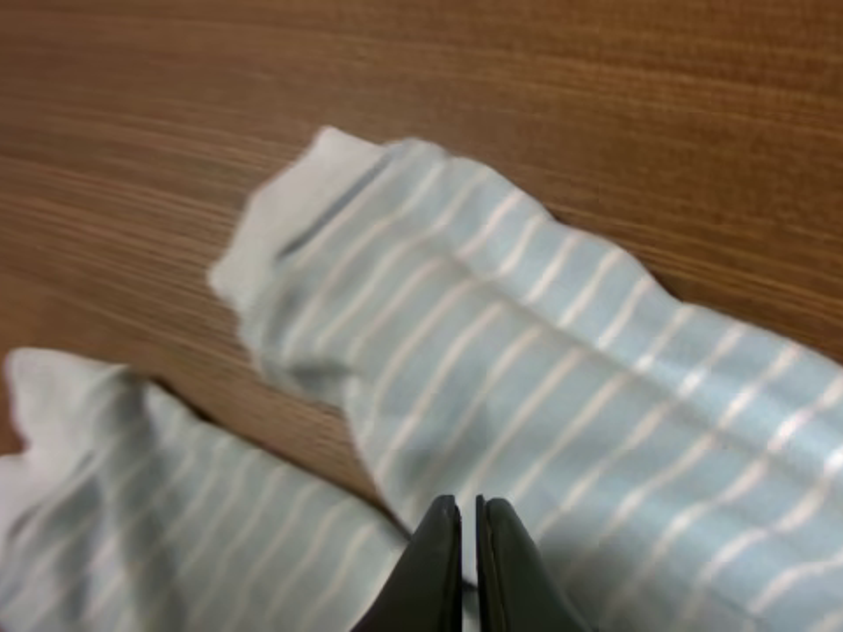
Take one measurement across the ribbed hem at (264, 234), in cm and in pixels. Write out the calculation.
Actual size: about 5.9 cm
Edges: (215, 290), (352, 137)
Apparent size = sqrt((352 - 215)^2 + (290 - 137)^2) = 205 px
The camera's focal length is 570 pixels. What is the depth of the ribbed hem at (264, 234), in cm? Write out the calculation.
Distance from the camera = focal length * actual size / apparent size = 570 * 5.9 / 205 = 16.4 cm
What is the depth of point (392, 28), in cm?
17.7
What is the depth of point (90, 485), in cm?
15.8
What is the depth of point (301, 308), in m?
0.152
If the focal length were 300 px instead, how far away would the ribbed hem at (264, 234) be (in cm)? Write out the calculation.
Distance from the camera = focal length * actual size / apparent size = 300 * 5.9 / 205 = 8.6 cm
